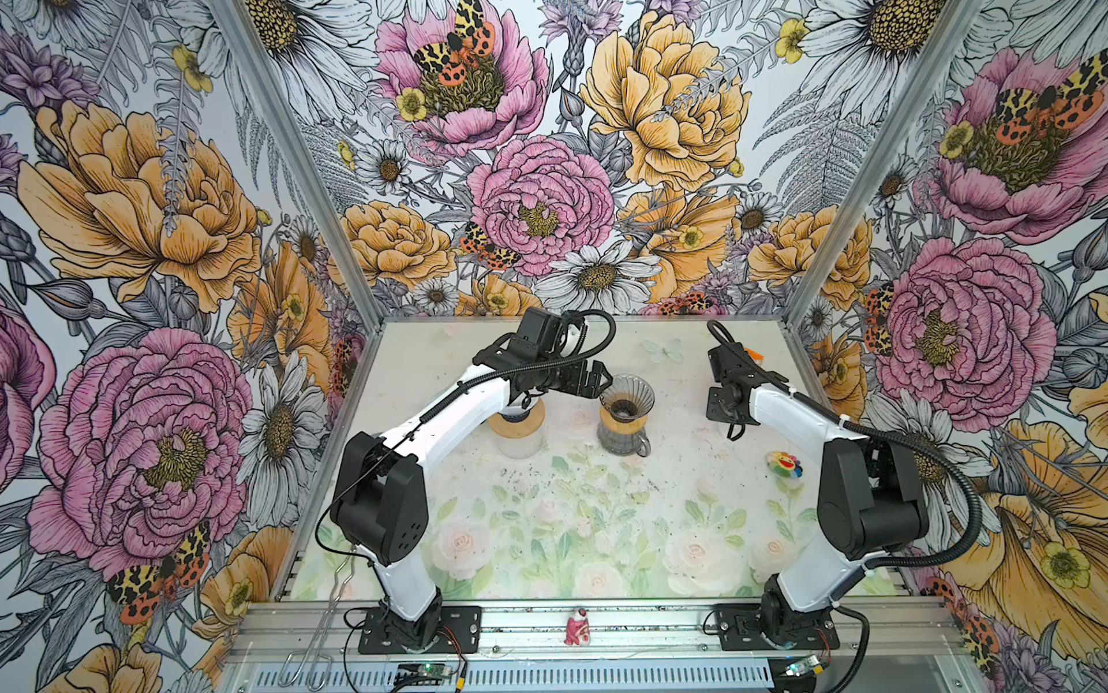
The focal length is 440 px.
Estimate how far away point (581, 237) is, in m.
1.077
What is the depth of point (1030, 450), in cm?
63.9
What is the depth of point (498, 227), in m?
1.059
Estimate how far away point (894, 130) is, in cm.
86.1
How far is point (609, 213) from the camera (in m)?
1.032
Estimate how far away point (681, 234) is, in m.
1.075
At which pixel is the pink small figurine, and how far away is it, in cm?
(578, 628), 71.8 cm
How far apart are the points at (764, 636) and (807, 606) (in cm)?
15.5
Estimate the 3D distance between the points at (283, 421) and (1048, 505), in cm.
127.9
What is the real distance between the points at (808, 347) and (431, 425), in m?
1.090
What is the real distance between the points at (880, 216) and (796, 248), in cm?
19.7
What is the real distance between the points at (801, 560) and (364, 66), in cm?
109.0
